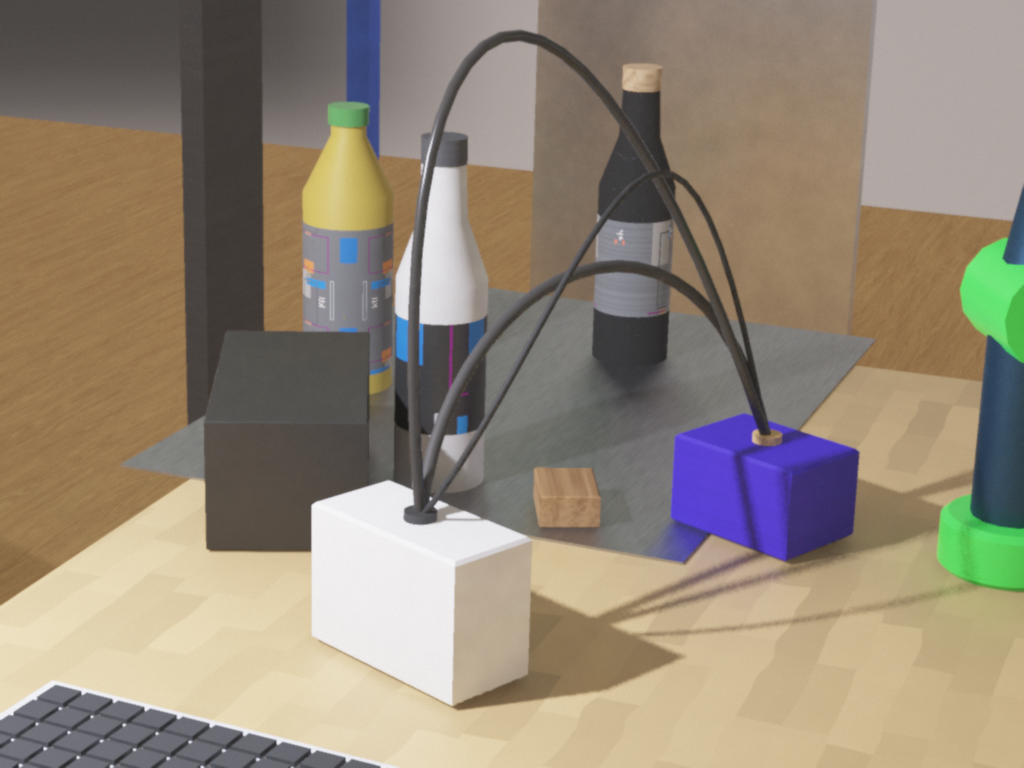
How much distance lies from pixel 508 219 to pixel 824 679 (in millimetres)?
4570

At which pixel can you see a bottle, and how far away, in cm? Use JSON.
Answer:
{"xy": [444, 324], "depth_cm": 137.0}

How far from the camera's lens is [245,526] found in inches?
51.11

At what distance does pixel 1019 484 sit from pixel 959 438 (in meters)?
0.27

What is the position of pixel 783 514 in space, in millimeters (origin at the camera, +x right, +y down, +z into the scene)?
(165, 79, 1301)

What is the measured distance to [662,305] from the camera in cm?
167.9

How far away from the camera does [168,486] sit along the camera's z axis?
372.4 cm

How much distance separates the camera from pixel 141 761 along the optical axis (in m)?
1.01

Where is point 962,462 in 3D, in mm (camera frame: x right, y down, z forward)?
(314, 55, 1496)

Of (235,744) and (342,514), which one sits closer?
(235,744)

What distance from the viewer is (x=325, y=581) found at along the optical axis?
116.5cm

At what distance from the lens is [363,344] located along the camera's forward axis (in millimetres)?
1435

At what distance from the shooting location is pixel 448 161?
1.35 m

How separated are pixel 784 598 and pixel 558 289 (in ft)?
0.87

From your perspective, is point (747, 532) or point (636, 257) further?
point (636, 257)

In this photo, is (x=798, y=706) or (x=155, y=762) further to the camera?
(x=798, y=706)

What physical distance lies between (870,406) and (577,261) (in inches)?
21.48

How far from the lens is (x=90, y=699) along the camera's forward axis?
1073mm
